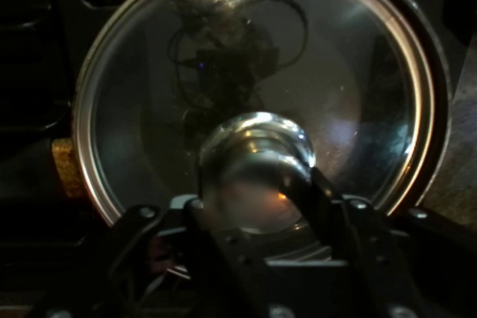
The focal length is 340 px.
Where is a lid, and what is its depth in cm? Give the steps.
Pixel: (320, 56)
Edge pixels: (75, 108), (447, 92)
Size in pixels = sqrt((447 - 75)^2 + (108 - 92)^2) = 372 px
Physical size ≈ 18.8 cm
Depth = focal length * physical size / size in pixels = 340 * 18.8 / 372 = 17.2 cm
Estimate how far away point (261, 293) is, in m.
0.074
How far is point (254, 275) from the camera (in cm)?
8.1
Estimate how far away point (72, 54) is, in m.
0.230
